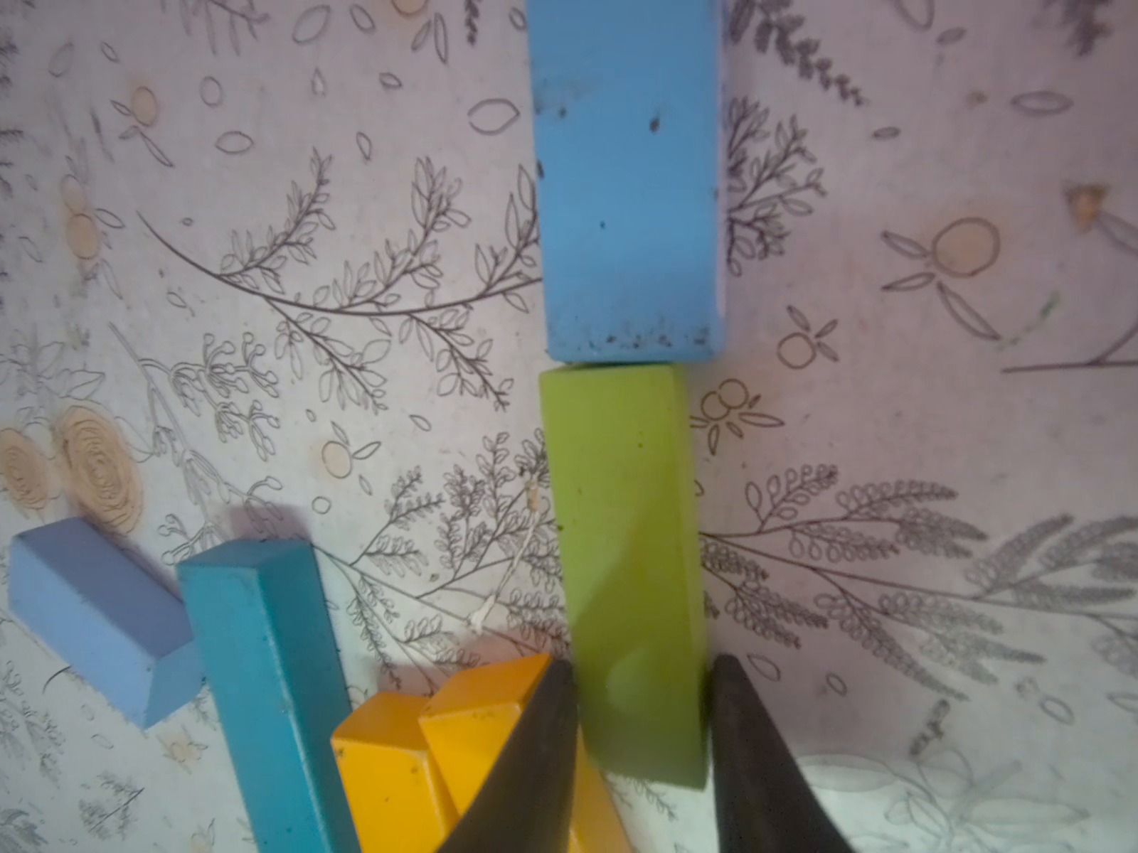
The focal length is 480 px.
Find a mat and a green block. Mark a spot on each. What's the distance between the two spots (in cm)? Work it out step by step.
Mat: pixel (1001, 457), depth ~ 7.6 cm
Green block: pixel (617, 517), depth ~ 8.2 cm
Difference in the image plane ~ 6.2 cm
Depth difference = 8.2 - 7.6 = 0.6 cm
Total distance = sqrt(difference in the image plane**2 + depth difference**2) = sqrt(6.2**2 + 0.6**2) = 6.2 cm
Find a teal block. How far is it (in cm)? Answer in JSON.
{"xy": [261, 664], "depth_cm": 11.8}
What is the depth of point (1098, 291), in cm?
6.9
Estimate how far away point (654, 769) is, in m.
0.088
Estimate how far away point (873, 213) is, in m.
0.075
